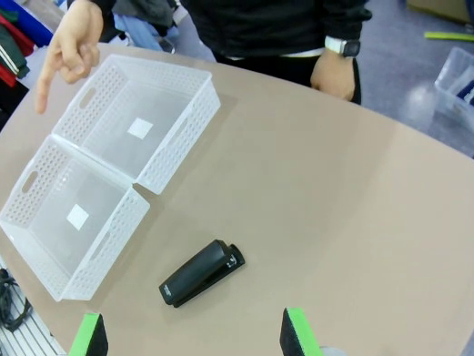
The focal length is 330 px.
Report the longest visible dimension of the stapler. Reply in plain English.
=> Probably 11.9 cm.
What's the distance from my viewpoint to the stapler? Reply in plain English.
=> About 42.2 cm from the camera.
